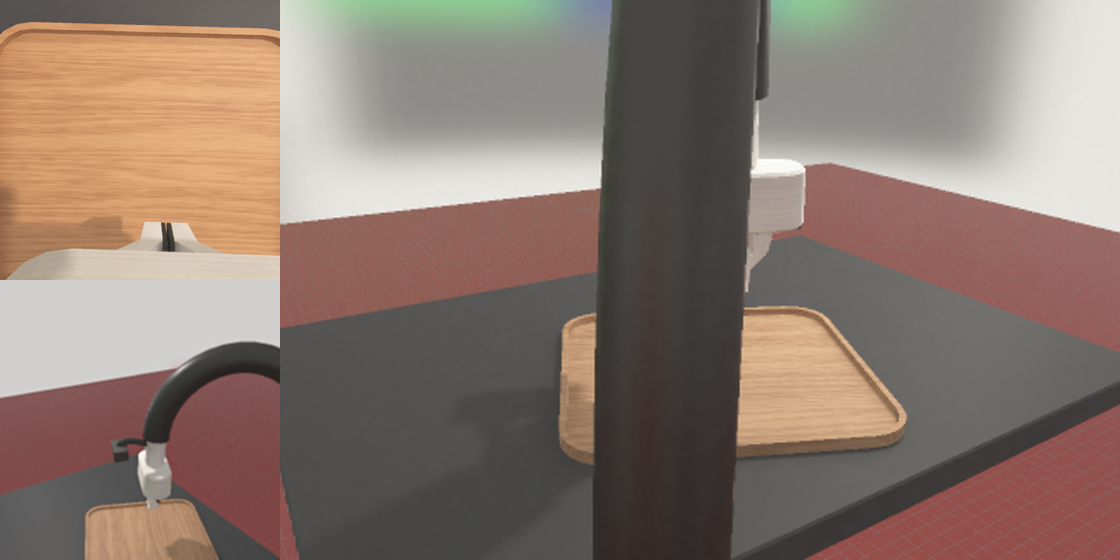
(1) how far the tray located at (143, 137) from the surface at (23, 105)
(Unit: cm) Tell me briefly.
Solution: Roughly 11.8 cm.
(2) At what distance from the camera does the tray located at (143, 137) appear (cm)? Tell me briefly.
Solution: The depth is 23.1 cm.
(3) What's the 3D distance the surface at (83, 216) to the surface at (1, 175) (cm)? Tell me briefly.
Solution: It comes to 8.8 cm.
(4) From this vantage point, how far off is the surface at (83, 216) (cm)? Tell me briefly.
Solution: It's about 23.7 cm away.
